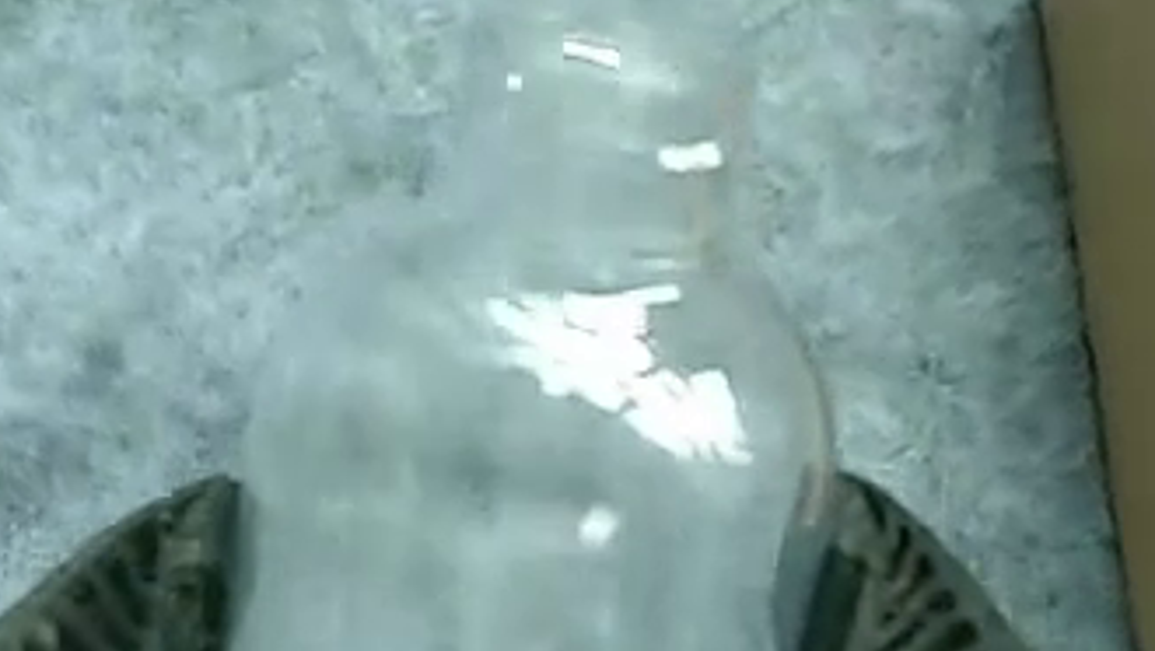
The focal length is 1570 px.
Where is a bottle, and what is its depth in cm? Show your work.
Position in the image: (540, 442)
Edge pixels: (246, 511), (774, 578)
Apparent span = sqrt((774 - 246)^2 + (578 - 511)^2) = 532 px
True span: about 4.3 cm
Distance from the camera = focal length * true span / apparent span = 1570 * 4.3 / 532 = 12.7 cm
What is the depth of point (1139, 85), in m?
0.191
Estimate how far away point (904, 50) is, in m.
0.217
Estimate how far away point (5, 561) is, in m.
0.173
